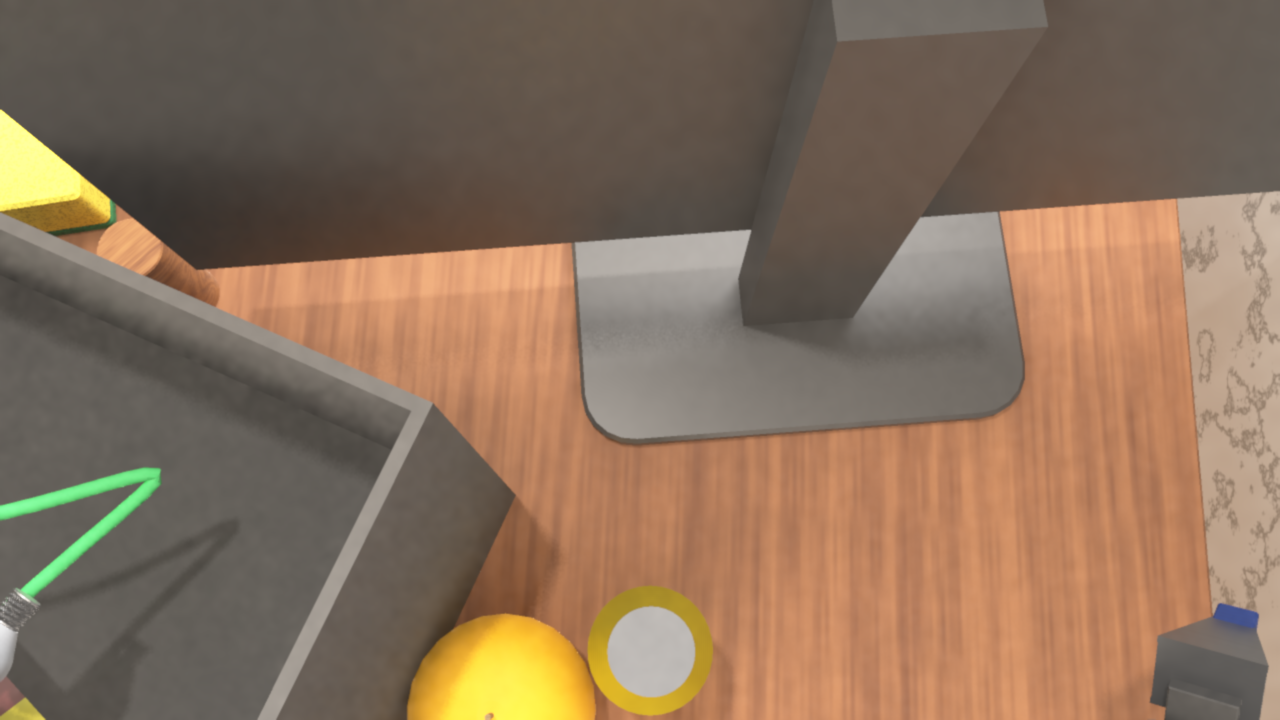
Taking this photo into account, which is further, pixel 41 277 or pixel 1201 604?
pixel 1201 604

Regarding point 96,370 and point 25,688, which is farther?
point 96,370

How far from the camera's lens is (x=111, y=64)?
0.32 meters

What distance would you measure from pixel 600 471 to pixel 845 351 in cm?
13.5

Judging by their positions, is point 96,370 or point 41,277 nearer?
point 41,277

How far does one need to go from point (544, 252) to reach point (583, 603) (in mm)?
178

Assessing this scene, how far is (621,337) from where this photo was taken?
544 millimetres

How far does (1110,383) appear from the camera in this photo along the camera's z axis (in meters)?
0.55

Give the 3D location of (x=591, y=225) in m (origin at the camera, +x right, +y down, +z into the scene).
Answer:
(-0.021, -0.058, 0.469)

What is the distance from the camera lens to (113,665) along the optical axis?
20.19 inches

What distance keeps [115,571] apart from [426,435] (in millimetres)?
280

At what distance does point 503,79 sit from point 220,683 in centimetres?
33.0

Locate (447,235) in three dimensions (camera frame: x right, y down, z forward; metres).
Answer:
(-0.082, -0.053, 0.468)

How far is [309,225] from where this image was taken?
1.460 feet

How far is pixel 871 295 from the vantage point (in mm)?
549

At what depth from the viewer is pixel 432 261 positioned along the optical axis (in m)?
0.56

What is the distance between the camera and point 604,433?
53.4 cm
